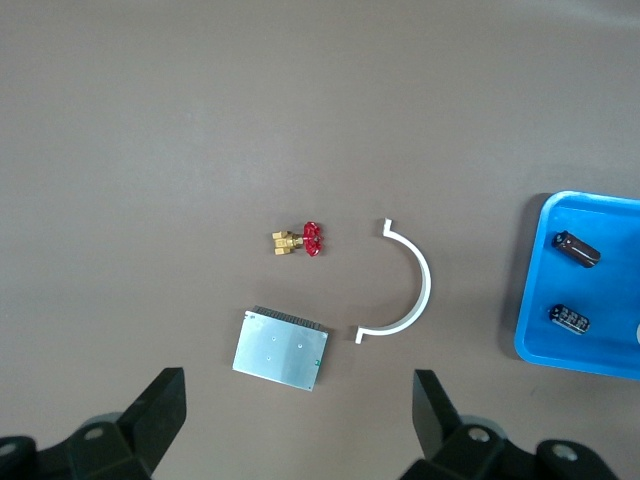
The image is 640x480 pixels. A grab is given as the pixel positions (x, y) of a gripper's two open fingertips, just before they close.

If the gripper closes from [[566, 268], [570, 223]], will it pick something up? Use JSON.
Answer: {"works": true}

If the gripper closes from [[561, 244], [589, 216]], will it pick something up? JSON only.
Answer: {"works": false, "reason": "finger_hits_object"}

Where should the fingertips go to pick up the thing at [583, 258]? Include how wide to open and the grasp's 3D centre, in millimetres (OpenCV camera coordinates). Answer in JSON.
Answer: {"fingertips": [[562, 261], [581, 235]], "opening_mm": 48, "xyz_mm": [378, 6, 584]}

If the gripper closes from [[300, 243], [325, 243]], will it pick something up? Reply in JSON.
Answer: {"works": true}

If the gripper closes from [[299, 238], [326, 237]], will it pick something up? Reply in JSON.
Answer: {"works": true}

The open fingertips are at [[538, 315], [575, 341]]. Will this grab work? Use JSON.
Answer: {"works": false, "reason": "slips"}

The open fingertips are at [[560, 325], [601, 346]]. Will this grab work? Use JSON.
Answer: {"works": false, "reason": "finger_hits_object"}

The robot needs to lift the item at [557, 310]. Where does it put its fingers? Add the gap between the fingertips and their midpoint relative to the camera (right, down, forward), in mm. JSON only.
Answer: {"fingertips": [[555, 330], [574, 304]], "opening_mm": 50, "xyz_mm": [375, 114, 597]}

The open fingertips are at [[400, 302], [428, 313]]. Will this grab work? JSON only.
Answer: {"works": true}

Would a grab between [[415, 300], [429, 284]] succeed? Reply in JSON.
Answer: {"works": false, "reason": "finger_hits_object"}

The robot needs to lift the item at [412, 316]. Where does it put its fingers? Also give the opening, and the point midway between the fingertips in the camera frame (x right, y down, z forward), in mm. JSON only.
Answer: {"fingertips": [[412, 289], [432, 294]], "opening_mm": 33, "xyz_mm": [155, 75, 605]}

